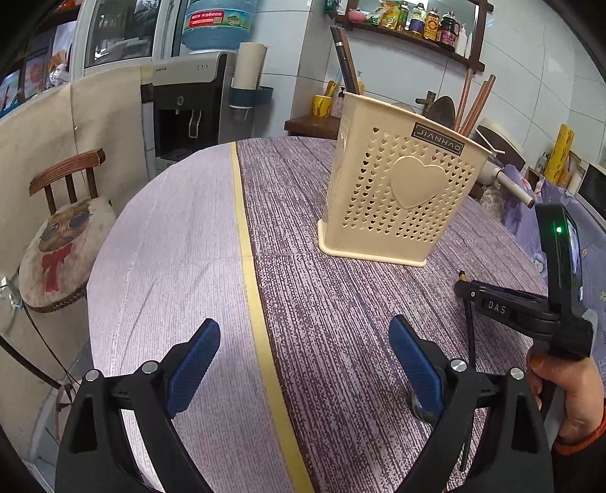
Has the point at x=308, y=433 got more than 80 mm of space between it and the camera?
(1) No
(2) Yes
(2)

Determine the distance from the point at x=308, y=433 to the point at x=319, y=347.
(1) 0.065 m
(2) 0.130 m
(1)

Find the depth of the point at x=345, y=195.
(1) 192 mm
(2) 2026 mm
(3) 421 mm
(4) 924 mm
(1)

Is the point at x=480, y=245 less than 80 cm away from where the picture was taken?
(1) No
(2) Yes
(2)

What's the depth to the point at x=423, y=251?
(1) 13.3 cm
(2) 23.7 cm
(2)

